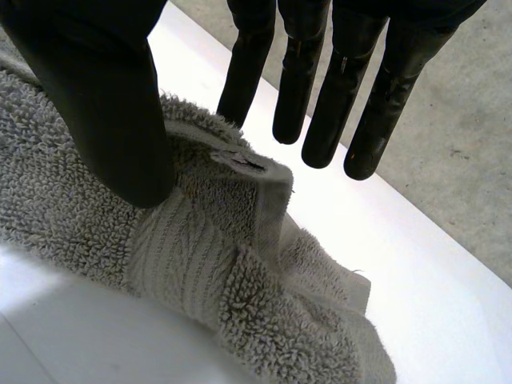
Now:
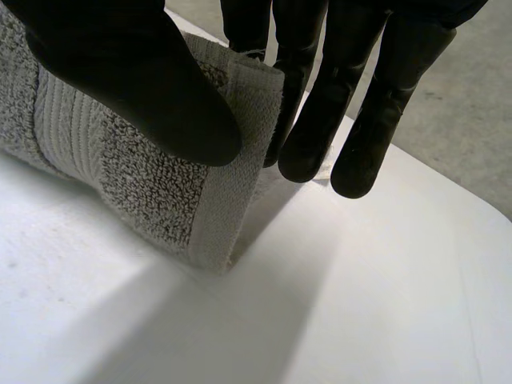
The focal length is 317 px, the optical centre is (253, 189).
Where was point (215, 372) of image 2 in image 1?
out of view
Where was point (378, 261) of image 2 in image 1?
out of view
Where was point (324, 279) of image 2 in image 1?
out of view
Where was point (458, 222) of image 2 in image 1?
[485, 313]
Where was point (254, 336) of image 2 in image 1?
out of view
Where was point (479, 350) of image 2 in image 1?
out of view
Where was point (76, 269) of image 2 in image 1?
out of view
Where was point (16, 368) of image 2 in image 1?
out of view
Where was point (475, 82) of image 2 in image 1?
[510, 147]
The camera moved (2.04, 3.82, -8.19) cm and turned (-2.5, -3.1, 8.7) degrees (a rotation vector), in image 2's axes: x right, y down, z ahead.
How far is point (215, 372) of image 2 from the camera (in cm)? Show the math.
Same point in image 1: out of view, so can't triangulate
Estimated depth ≈ 14.6 cm
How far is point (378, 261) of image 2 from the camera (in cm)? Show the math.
Same point in image 1: out of view, so can't triangulate
Estimated depth ≈ 27.2 cm
